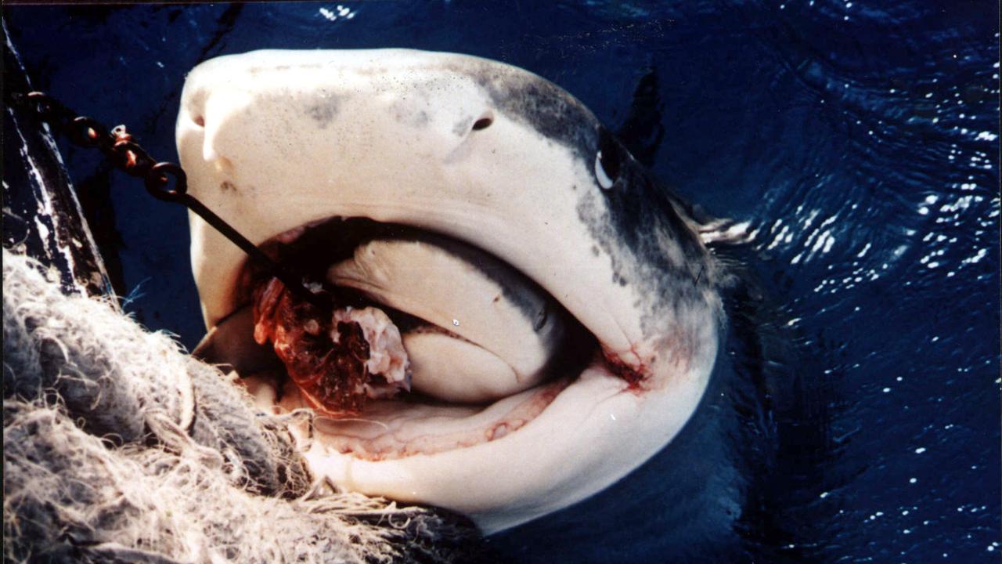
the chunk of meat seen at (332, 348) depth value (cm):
95.6
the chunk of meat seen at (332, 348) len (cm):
16.5
